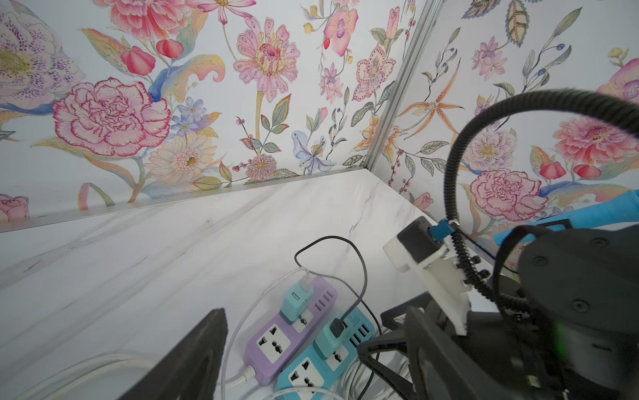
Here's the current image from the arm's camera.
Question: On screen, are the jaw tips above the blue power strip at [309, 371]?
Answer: yes

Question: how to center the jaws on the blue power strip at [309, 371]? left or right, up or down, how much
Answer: left 0.8 cm / down 21.8 cm

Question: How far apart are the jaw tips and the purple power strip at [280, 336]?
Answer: 24.6 cm

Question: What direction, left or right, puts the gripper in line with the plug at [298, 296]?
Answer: left

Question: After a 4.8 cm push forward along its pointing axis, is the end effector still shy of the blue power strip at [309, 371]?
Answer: yes

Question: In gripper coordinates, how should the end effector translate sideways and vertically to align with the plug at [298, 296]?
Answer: left 2.5 cm / down 16.4 cm

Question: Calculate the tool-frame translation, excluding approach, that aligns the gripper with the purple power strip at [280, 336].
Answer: left 4.8 cm / down 20.6 cm

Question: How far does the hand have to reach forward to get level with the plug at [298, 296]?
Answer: 15.1 cm

